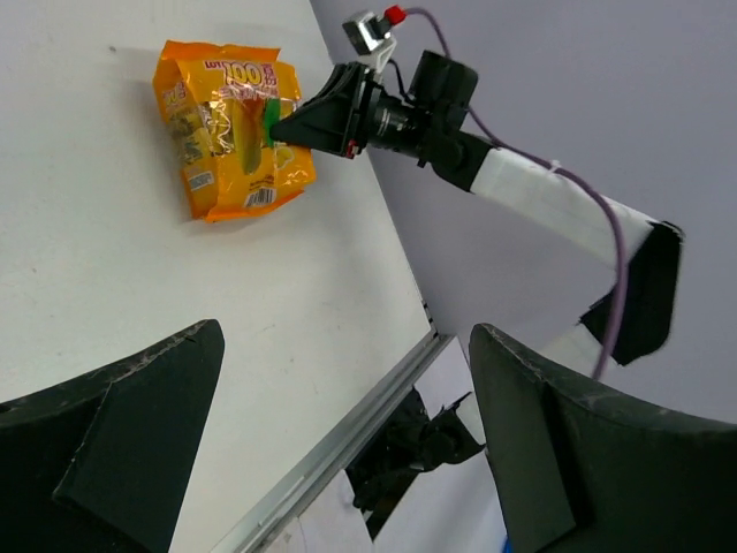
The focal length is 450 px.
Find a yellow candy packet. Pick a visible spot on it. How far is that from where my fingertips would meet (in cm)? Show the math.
Where the fingertips would meet: at (343, 331), depth ≈ 14.9 cm
Yellow candy packet: at (221, 95), depth ≈ 43.5 cm
Forward = object depth - fingertip depth = 43.5 - 14.9 = 28.6 cm
Right of the fingertips ≈ -12.8 cm
Down from the fingertips ≈ -19.7 cm
Total distance = √(forward² + right² + down²) = √(28.6² + (-12.8)² + (-19.7)²) = 37.0 cm
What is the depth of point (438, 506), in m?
0.723
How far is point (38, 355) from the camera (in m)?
0.344
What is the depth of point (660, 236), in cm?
39.8
